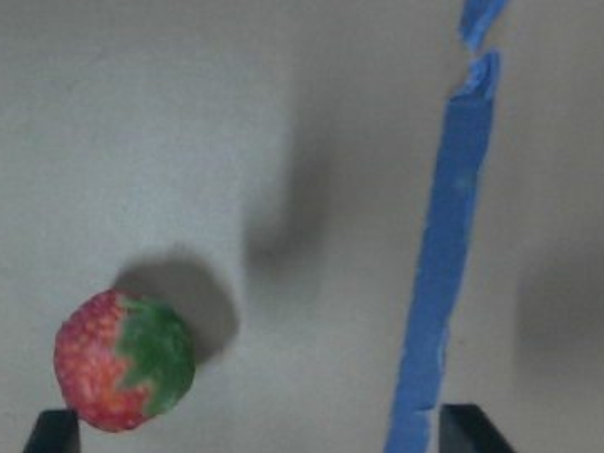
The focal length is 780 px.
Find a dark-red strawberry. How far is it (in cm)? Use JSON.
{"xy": [122, 348], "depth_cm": 17.3}
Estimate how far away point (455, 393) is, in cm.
17.8
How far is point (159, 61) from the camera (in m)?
0.179
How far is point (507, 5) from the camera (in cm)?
15.4
